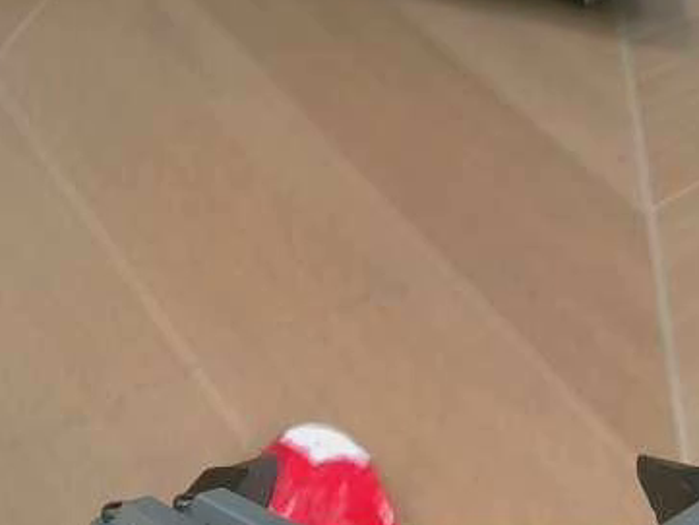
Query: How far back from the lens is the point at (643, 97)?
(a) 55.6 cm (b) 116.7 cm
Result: (a) 55.6 cm
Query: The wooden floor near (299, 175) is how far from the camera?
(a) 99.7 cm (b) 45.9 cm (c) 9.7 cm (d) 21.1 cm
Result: (b) 45.9 cm
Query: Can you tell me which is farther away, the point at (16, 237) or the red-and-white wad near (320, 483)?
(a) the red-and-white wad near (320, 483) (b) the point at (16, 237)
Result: (b) the point at (16, 237)
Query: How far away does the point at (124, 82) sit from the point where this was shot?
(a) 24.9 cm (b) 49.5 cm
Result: (b) 49.5 cm
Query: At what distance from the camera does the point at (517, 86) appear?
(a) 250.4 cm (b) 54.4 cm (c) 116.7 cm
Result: (b) 54.4 cm
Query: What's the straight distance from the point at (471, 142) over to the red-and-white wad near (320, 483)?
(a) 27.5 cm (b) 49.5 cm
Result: (a) 27.5 cm
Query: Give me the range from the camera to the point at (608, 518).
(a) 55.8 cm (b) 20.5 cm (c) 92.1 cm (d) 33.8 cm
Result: (d) 33.8 cm
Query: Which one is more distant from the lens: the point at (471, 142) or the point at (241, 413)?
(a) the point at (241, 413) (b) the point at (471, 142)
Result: (b) the point at (471, 142)
